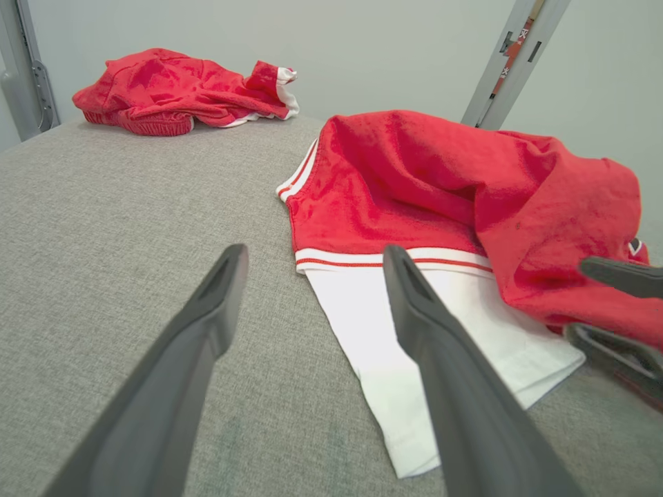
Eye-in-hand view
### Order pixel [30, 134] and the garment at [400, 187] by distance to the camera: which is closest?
the garment at [400, 187]

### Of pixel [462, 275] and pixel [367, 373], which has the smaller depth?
pixel [367, 373]

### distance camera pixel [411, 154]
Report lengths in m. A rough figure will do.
0.25 m

